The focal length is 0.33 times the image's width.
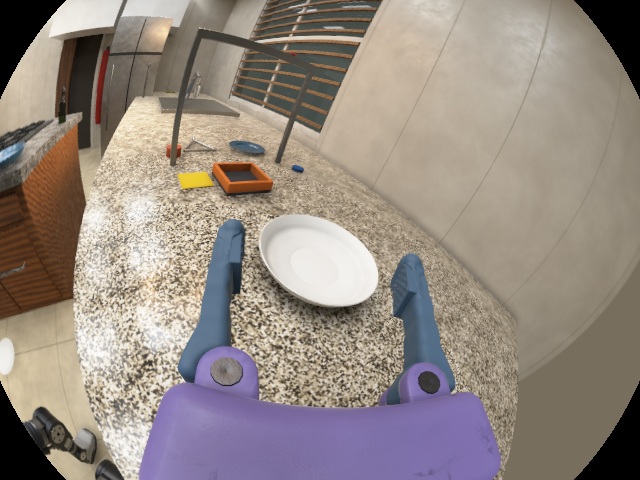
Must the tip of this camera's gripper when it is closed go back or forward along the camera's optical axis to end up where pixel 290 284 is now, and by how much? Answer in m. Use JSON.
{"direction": "forward", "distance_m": 0.238}

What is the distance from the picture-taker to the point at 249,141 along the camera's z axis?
101.2cm

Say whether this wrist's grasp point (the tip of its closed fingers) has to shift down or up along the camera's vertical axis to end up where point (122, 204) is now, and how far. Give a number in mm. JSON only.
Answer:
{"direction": "up", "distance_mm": 96}

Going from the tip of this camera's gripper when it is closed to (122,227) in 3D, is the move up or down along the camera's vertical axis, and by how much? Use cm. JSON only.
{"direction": "up", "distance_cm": 3.6}

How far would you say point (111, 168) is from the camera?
1.361 feet

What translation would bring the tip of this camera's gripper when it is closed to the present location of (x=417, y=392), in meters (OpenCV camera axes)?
(0.029, 0.039, -0.086)

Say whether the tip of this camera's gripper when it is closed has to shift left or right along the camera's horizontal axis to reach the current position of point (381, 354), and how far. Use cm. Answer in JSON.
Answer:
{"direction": "right", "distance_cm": 11.1}

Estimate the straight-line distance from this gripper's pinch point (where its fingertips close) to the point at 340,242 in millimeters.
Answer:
396

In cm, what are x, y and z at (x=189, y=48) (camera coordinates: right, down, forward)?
(-211.7, -310.6, 191.4)

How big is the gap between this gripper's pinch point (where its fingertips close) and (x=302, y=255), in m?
0.330

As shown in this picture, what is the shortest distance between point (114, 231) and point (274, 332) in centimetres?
39.2

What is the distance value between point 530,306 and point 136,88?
390.2 centimetres

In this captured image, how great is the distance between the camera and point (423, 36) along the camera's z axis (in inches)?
24.37

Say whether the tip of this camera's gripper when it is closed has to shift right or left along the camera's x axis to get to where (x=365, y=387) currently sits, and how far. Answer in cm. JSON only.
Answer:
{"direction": "right", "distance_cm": 7.1}

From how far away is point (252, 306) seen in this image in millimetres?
325

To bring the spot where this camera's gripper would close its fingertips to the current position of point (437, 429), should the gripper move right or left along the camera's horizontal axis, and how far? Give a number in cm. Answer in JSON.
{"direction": "right", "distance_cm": 2.5}

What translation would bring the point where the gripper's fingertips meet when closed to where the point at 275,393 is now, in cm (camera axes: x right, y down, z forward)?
(-6.2, 19.7, 9.2)

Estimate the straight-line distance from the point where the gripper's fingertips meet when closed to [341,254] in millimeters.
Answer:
375

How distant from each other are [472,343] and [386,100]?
3.649ft

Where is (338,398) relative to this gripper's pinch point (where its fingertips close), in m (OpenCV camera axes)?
(0.025, 0.224, 0.114)
